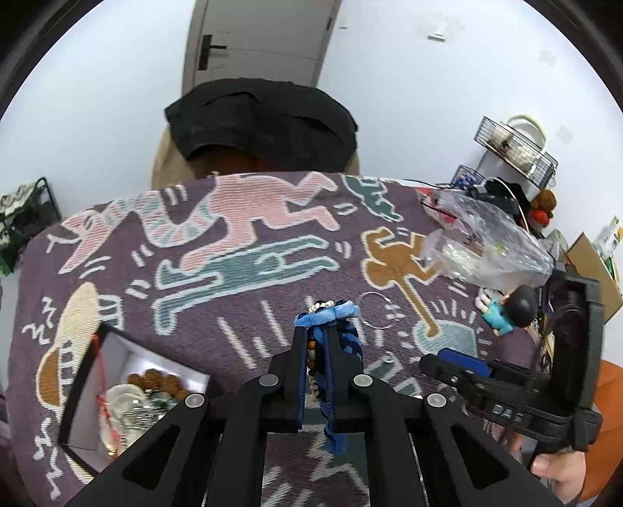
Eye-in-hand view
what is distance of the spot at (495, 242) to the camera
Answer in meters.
0.344
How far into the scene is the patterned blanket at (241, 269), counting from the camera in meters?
0.264
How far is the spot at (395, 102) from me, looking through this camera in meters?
0.864
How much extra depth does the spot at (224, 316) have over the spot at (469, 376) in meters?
0.086
